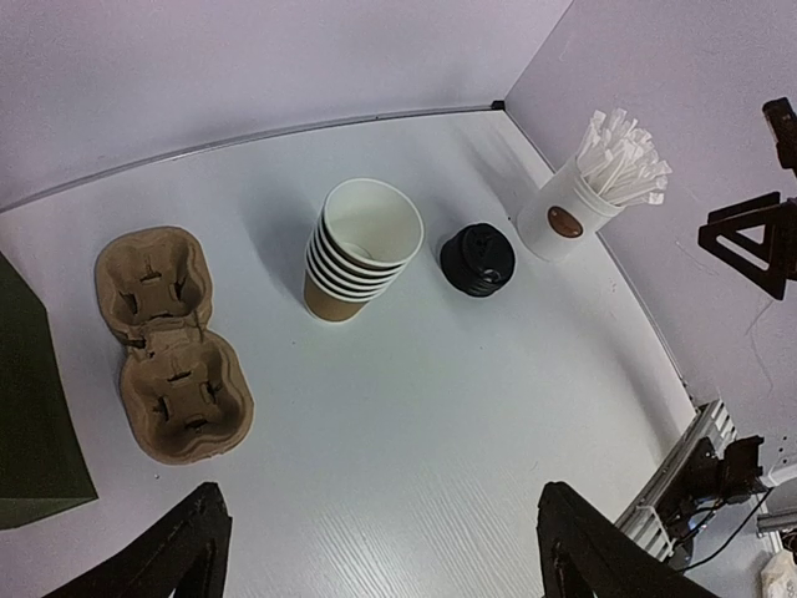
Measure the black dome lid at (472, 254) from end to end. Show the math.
Actual size ≈ 8.6 cm
Endpoints: (457, 234), (499, 288)
Apparent size = √((499 − 457)² + (288 − 234)²) = 68 px
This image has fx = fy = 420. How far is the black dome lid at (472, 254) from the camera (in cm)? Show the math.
Distance = focal length × actual size ÷ apparent size = 420 × 8.6 ÷ 68 = 53.1 cm
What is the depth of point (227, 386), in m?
0.329
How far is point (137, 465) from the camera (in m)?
0.333
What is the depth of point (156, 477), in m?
0.334
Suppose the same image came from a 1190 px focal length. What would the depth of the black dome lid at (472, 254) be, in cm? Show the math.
Distance = focal length × actual size ÷ apparent size = 1190 × 8.6 ÷ 68 = 150.5 cm
